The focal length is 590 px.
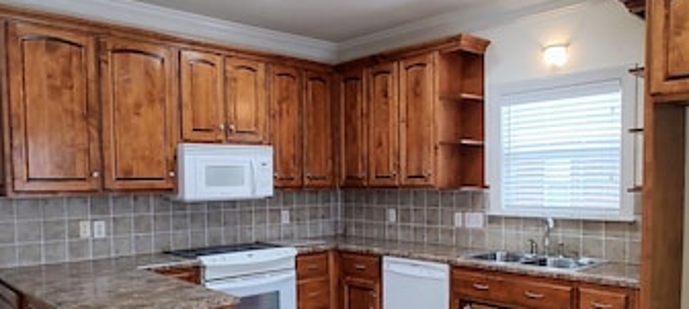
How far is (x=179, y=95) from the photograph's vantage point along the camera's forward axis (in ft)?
13.3

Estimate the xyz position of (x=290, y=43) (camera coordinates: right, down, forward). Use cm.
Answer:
(-46, -93, 513)

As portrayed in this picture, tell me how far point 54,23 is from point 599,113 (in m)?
3.30

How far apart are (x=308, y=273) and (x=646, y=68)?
270 cm

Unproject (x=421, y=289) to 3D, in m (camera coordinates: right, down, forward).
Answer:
(0.53, 0.94, 3.96)

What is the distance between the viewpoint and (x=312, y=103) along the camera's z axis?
4883 mm

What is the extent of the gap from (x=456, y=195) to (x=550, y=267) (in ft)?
3.54

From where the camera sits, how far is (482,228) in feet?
14.0

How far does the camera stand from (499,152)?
13.7ft

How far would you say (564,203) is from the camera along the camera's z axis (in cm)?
379

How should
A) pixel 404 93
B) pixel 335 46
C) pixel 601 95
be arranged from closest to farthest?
pixel 601 95 < pixel 404 93 < pixel 335 46

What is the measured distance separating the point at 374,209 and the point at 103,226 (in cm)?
224

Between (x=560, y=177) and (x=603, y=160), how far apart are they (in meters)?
0.31

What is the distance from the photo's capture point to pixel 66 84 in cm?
357

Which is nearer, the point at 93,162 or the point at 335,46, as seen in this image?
the point at 93,162

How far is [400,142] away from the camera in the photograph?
14.5 ft

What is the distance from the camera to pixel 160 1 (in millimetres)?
4087

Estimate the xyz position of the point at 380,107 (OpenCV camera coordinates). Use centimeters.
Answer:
(28, -36, 460)

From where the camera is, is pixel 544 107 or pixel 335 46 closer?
pixel 544 107

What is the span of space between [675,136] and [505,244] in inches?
54.6

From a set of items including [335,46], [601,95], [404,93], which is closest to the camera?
[601,95]

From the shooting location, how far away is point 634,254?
3.45m
